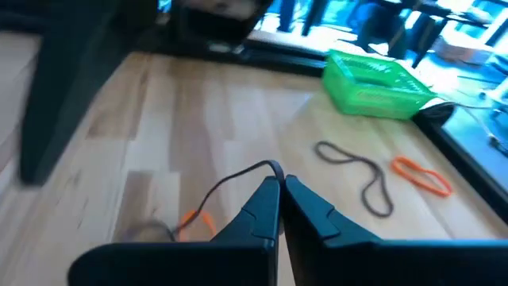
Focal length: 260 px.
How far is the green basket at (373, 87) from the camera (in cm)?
37.8
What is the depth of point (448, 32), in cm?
367.7
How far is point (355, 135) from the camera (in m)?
0.352
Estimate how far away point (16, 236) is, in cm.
16.8
